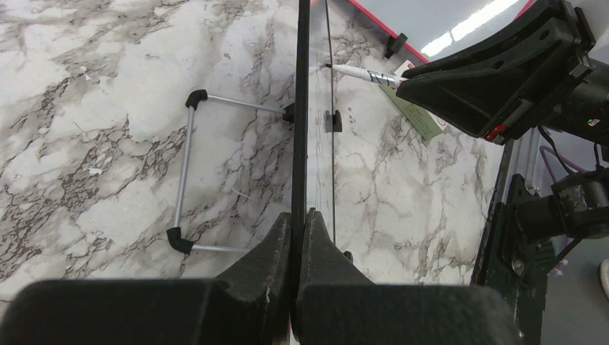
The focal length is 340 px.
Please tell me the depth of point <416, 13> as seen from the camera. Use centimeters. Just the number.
50.0

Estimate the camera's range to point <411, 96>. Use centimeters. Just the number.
29.3

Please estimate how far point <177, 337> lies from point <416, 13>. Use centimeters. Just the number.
56.0

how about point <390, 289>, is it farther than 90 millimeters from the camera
no

